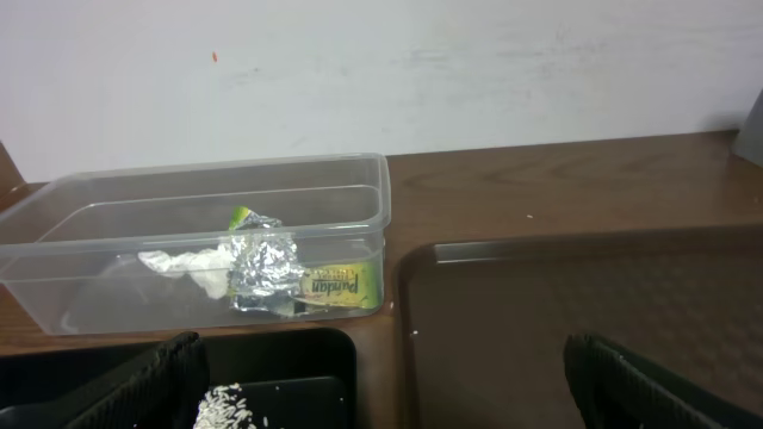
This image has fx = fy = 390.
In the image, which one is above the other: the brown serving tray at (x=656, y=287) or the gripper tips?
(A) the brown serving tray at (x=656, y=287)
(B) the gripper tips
(A)
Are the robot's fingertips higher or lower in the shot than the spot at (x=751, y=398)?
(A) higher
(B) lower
(A)
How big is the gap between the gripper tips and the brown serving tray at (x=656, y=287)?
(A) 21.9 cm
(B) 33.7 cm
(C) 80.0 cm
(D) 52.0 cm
(B)
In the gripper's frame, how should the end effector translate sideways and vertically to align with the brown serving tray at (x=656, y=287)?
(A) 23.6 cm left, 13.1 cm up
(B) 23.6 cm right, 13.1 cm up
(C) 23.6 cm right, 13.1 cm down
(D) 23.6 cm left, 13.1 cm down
(C)
